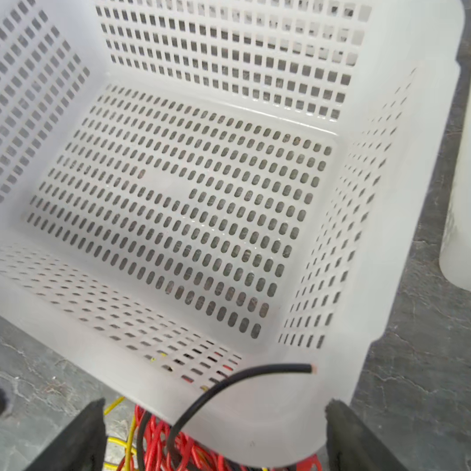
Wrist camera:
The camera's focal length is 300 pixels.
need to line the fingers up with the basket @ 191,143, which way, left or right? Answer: I'm going with left.
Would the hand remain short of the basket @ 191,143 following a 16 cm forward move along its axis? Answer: yes
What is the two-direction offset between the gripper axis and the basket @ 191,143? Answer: You'd move 1.9 cm to the left and 4.0 cm up.
